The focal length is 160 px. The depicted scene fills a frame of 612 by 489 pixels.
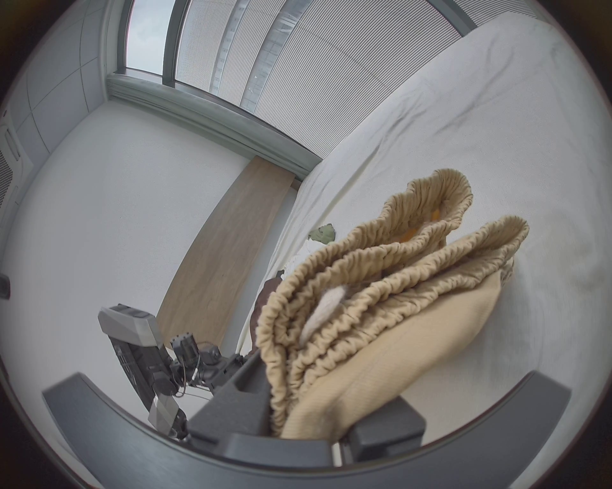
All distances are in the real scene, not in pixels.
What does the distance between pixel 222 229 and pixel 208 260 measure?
218 mm

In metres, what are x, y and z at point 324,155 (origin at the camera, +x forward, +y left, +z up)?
(1.222, -0.155, 0.719)

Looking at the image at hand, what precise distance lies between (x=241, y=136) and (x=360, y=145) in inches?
37.40

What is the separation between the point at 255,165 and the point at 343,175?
90.2cm

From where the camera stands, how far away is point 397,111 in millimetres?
479

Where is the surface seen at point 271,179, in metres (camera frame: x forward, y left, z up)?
(1.265, 0.277, 0.528)

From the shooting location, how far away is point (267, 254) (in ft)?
3.493

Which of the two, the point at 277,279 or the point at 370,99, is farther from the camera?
the point at 370,99

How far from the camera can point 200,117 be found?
0.958m

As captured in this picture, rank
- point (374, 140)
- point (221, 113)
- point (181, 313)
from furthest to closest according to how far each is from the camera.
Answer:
point (221, 113)
point (181, 313)
point (374, 140)

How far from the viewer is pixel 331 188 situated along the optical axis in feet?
2.295

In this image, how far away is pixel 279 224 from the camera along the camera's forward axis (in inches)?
46.31

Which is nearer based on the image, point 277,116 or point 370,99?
point 370,99

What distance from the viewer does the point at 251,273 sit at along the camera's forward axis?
98.1 centimetres

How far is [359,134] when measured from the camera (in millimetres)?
737

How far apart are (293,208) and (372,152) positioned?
744mm

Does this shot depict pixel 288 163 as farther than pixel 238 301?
Yes

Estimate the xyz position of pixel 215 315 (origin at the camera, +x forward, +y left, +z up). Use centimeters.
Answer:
(81.3, 50.4, -39.1)

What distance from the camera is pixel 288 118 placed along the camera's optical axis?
3.432 feet

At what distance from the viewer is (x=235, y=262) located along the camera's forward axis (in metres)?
0.957

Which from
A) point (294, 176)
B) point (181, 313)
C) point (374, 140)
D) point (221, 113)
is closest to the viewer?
point (374, 140)

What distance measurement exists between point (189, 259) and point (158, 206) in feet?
1.420

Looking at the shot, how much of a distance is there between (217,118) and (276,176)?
66.3 centimetres
